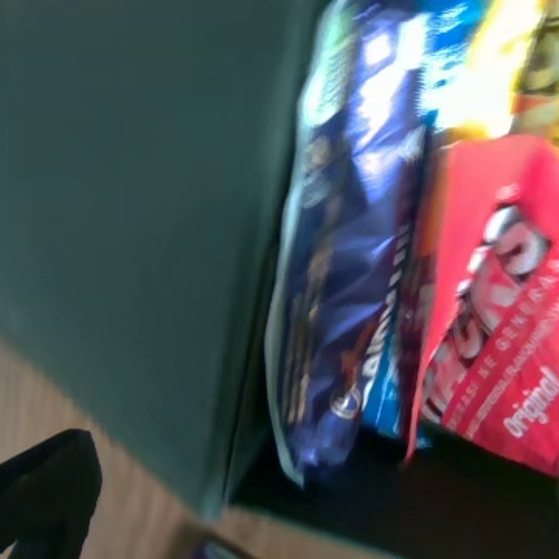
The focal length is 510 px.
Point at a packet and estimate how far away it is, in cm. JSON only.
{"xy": [361, 131], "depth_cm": 11.9}
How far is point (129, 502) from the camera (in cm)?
24.8
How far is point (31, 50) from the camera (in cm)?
20.7
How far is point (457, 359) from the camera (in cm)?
15.4
